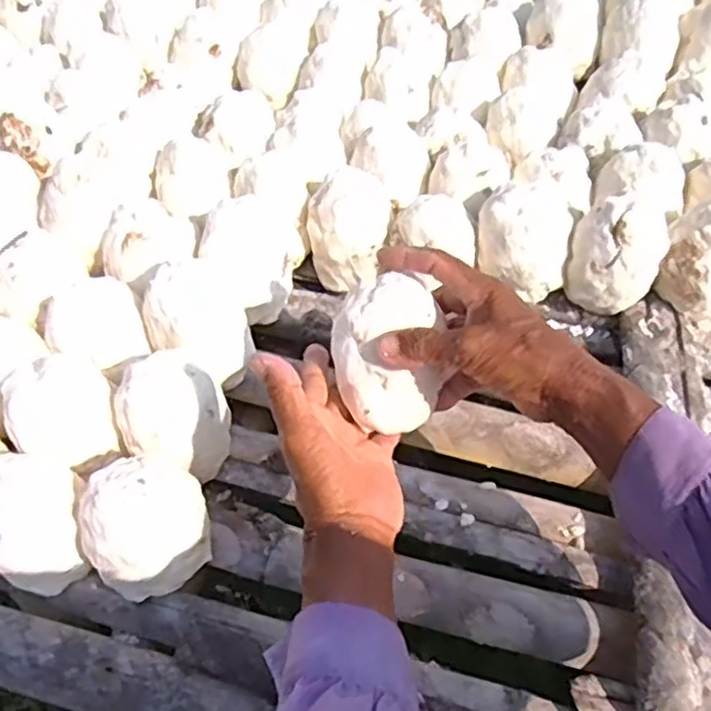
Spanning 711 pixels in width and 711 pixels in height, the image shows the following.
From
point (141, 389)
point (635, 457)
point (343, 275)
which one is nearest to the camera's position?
point (635, 457)

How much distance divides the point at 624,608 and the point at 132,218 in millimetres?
494

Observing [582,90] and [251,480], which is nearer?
[251,480]

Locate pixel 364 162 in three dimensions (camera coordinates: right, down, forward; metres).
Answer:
(0.009, -0.186, 0.677)

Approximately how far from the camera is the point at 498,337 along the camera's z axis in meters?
0.418

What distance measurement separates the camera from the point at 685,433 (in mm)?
373

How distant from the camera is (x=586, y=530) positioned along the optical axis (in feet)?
1.782

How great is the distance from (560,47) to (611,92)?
0.097 meters

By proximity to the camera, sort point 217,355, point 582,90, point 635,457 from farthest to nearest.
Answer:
point 582,90 → point 217,355 → point 635,457

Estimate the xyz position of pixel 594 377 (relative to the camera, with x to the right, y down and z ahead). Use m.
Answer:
(0.136, 0.012, 0.400)

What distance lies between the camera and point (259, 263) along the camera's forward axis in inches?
23.87

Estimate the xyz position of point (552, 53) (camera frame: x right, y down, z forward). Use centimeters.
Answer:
(21.8, -33.4, 77.6)

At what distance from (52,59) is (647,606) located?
790 millimetres

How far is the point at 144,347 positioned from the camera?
578 mm

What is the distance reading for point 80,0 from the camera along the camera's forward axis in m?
0.829

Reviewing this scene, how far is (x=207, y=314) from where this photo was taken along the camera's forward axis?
1.847 feet

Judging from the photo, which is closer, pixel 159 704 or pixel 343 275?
pixel 159 704

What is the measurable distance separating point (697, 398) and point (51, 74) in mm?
719

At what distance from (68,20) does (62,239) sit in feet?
1.184

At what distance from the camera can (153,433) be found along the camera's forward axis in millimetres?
504

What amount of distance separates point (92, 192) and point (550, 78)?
0.492 meters

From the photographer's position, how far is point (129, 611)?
1.657 ft

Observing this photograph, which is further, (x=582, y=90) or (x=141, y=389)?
(x=582, y=90)
